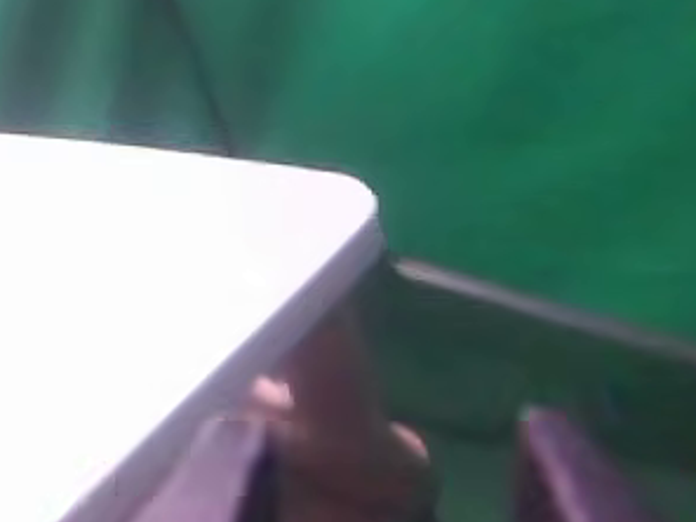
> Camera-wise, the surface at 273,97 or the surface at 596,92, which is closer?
the surface at 596,92
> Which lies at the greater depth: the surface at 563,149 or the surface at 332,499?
the surface at 563,149
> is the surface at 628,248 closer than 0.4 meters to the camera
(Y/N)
N
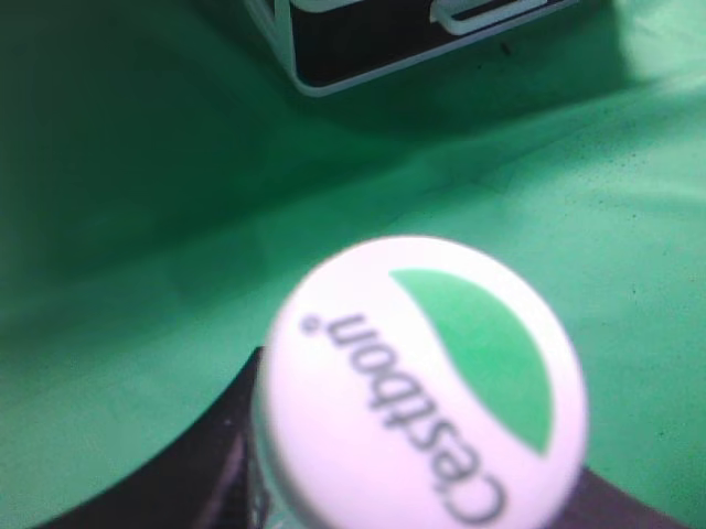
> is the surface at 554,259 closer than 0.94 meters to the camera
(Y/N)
Y
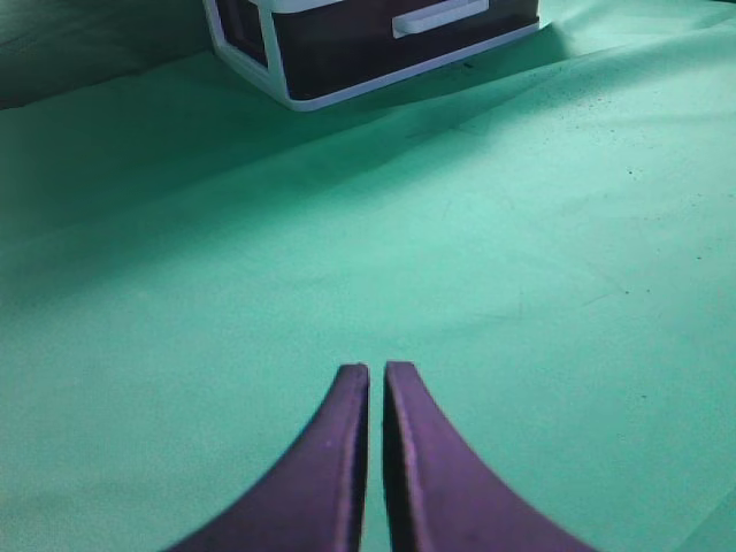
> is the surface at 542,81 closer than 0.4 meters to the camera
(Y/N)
N
